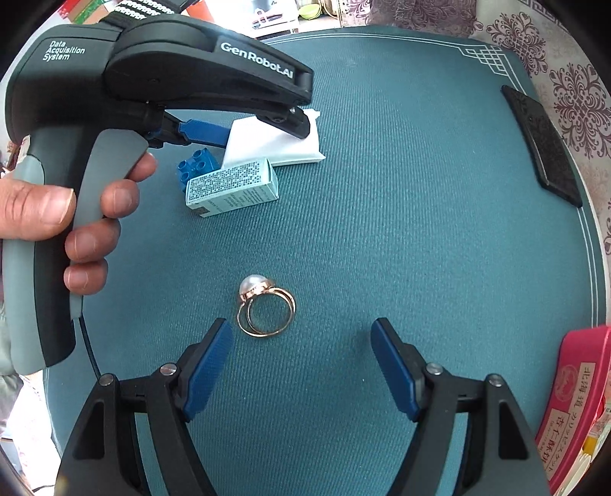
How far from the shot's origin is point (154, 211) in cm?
18.8

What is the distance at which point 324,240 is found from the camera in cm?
14.7

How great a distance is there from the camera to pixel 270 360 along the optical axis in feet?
0.44

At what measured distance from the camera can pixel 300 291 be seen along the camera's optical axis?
141 mm

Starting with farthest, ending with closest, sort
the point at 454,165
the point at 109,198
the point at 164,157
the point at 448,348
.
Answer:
1. the point at 164,157
2. the point at 454,165
3. the point at 448,348
4. the point at 109,198

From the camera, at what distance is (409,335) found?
0.398 feet

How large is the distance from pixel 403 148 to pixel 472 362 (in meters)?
0.16

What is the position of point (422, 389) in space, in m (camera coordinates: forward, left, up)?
(0.065, -0.042, -0.045)

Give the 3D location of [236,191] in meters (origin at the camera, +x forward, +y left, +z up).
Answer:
(0.141, 0.041, 0.044)

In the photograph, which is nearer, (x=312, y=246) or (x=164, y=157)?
(x=312, y=246)

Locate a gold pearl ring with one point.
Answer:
(264, 309)

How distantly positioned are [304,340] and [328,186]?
0.337 feet

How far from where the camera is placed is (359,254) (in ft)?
0.46

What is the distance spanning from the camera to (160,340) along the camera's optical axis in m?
0.15

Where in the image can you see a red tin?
(581, 401)

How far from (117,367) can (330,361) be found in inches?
7.82

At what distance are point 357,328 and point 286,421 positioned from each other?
2.90 inches

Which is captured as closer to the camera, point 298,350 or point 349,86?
point 298,350

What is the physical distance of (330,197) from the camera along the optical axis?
0.15 metres
